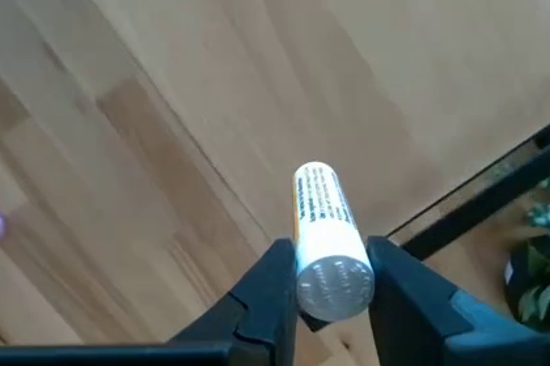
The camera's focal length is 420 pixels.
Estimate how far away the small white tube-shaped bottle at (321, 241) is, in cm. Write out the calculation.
Actual span: about 1.5 cm
Opposite edges: (296, 242), (361, 240)
Span in the image = sqrt((361 - 296)^2 + (242 - 240)^2) = 65 px
Distance = focal length * actual span / span in the image = 420 * 1.5 / 65 = 9.7 cm
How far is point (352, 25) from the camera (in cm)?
18.1
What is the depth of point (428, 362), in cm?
6.5
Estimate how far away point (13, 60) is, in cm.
30.9
